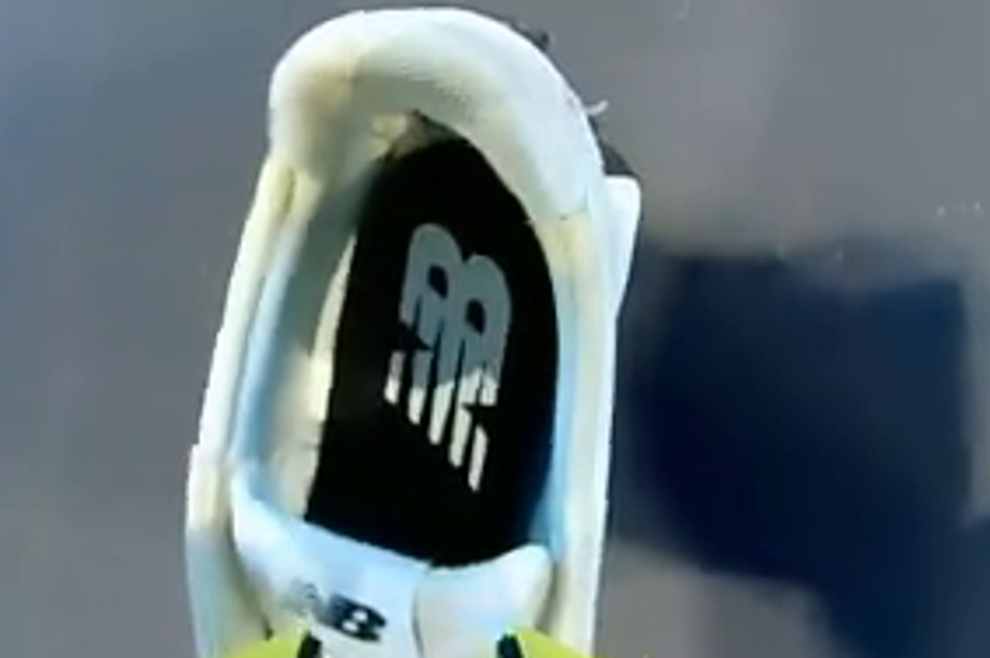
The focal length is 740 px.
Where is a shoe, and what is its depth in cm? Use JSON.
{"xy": [407, 404], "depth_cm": 18.1}
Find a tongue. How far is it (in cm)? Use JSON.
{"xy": [407, 628], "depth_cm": 11.0}
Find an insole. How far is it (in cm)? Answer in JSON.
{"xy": [446, 334], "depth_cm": 17.6}
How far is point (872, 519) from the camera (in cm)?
20.2
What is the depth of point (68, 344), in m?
0.235
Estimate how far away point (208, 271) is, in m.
0.226
